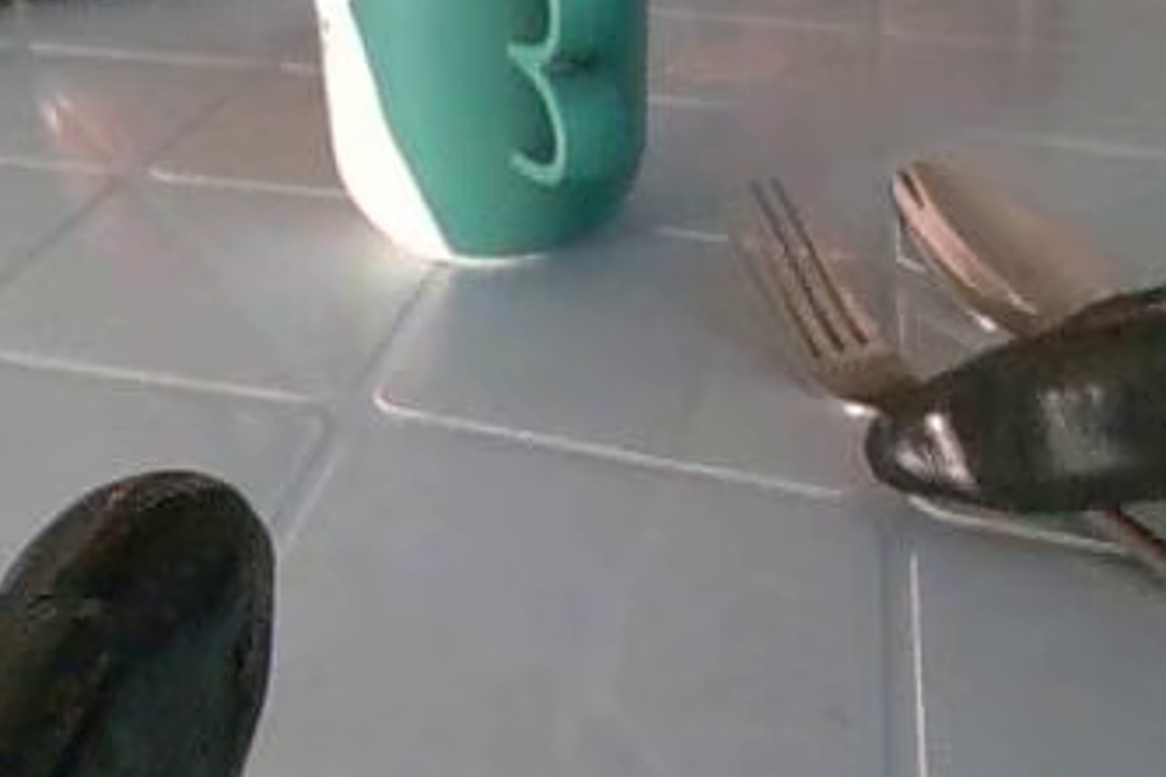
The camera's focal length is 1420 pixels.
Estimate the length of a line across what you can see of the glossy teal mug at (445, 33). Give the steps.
Actual size ≈ 7.5 cm
Edges: (323, 33), (646, 33)
Apparent size = 646 − 323 = 323 px
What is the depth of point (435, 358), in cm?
30.2
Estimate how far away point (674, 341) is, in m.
0.308
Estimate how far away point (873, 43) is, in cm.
51.9
